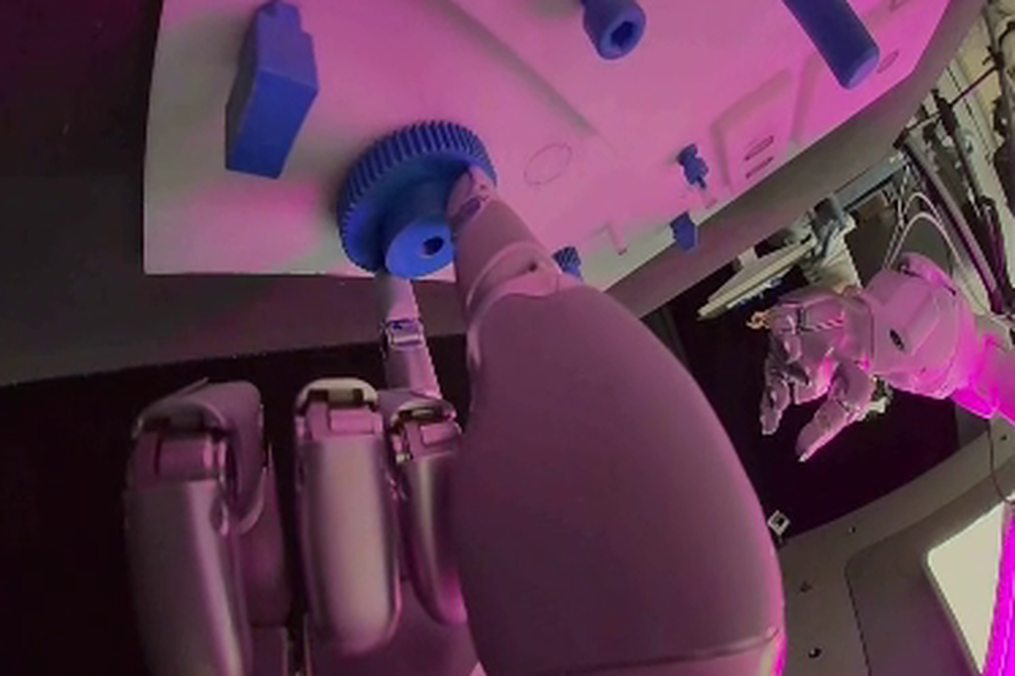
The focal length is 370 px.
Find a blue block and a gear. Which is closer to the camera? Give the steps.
Blue block: pixel (270, 82), depth ≈ 5.1 cm
Gear: pixel (411, 196), depth ≈ 11.1 cm
Comparison: 5.1 < 11.1
Answer: blue block
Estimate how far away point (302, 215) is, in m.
0.118
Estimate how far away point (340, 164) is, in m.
0.106
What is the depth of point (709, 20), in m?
0.090
